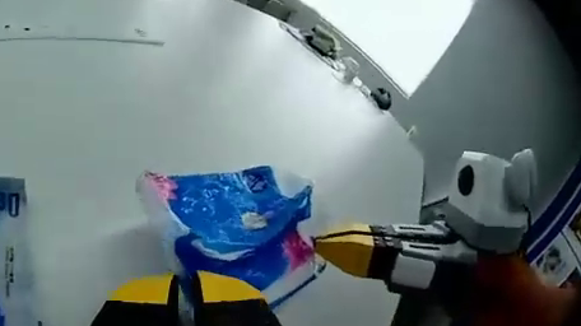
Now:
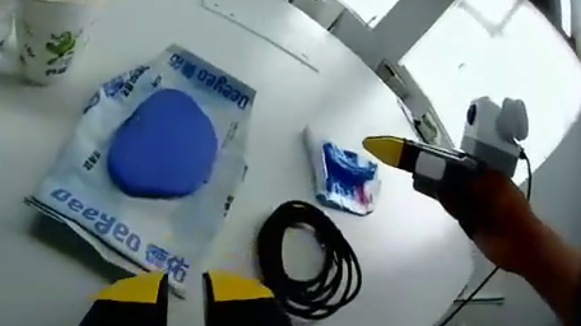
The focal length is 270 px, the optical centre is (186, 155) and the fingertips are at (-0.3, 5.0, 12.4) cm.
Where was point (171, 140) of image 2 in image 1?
out of view
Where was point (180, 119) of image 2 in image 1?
out of view
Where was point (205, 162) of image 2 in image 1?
out of view
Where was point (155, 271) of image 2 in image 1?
out of view
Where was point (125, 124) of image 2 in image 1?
out of view
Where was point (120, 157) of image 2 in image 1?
out of view
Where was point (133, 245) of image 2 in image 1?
out of view
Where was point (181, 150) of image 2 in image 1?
out of view
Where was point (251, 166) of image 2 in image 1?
[51, 308]
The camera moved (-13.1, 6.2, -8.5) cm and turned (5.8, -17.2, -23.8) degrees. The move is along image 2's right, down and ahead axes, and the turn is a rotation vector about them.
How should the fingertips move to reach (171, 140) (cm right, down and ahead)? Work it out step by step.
In image 1: out of view, so can't triangulate
Estimated depth ≈ 20.2 cm
Right of the camera = (x − centre x) × depth / focal length = (171 − 186) × 20.2 / 270 = -1.1 cm
Down from the camera = (y − centre y) × depth / focal length = (140 − 155) × 20.2 / 270 = -1.1 cm
From the fingertips = (right, down, depth) − fingertips = (-1.1, -1.1, 20.2) − (-0.3, 5.0, 12.4) = (-0.8, -6.1, 7.8) cm
Would closing now pinch that exact spot? no
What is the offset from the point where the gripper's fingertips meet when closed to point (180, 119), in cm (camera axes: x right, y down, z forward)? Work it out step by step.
In image 1: out of view, so can't triangulate
Estimated depth ≈ 21.9 cm
Right of the camera = (x − centre x) × depth / focal length = (180 − 186) × 21.9 / 270 = -0.5 cm
Down from the camera = (y − centre y) × depth / focal length = (119 − 155) × 21.9 / 270 = -2.9 cm
From the fingertips = (right, down, depth) − fingertips = (-0.5, -2.9, 21.9) − (-0.3, 5.0, 12.4) = (-0.2, -7.9, 9.5) cm
Would closing now pinch that exact spot? no
